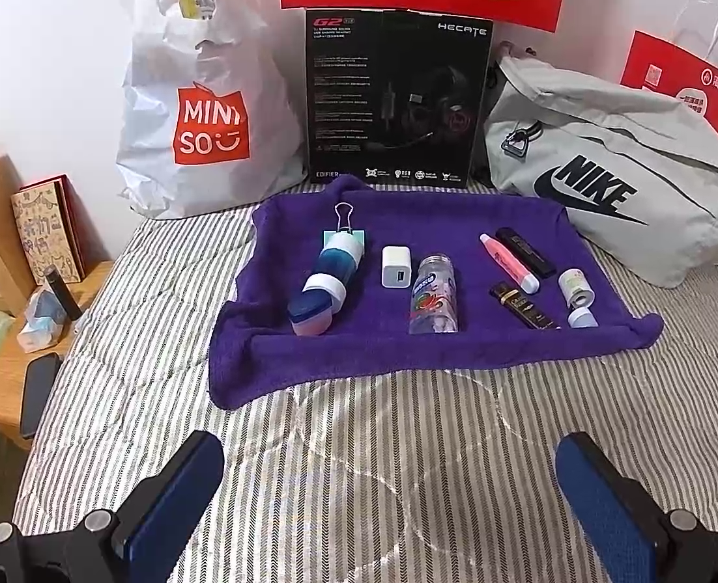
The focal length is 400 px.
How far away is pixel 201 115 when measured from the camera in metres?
0.371

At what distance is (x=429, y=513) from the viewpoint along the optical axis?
22.6 cm

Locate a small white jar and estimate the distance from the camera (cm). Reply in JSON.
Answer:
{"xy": [575, 287], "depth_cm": 33.7}

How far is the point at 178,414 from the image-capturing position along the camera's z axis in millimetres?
281

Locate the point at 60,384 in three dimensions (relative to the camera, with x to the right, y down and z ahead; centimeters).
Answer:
(-28.8, 8.1, 29.6)

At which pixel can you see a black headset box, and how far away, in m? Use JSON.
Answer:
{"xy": [396, 97], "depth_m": 0.435}

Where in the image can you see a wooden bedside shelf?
(12, 364)

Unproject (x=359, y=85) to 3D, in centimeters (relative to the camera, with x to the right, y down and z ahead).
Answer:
(-0.3, -24.2, 42.5)

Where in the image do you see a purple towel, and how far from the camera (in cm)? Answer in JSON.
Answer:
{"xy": [429, 354], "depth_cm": 29.7}

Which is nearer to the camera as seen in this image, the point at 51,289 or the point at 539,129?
the point at 539,129

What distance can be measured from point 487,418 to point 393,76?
377mm

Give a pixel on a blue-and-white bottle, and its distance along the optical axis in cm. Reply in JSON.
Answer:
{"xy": [328, 286], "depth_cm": 32.6}

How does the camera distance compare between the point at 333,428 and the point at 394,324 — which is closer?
the point at 333,428

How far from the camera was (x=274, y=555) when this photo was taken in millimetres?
206

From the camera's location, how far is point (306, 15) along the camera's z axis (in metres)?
0.364

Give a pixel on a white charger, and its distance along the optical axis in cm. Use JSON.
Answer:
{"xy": [397, 267], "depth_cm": 35.7}

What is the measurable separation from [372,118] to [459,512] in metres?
0.425

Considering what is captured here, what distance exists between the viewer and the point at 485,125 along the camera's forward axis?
18.92 inches

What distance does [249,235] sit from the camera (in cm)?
44.7

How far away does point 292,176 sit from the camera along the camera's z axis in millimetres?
501

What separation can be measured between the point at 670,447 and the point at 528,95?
0.389 metres

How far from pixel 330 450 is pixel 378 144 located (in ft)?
1.211
